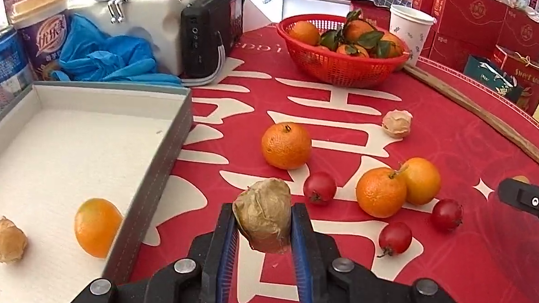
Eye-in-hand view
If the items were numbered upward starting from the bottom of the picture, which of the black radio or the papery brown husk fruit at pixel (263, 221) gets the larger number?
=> the black radio
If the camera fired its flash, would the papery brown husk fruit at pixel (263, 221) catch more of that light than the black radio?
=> yes
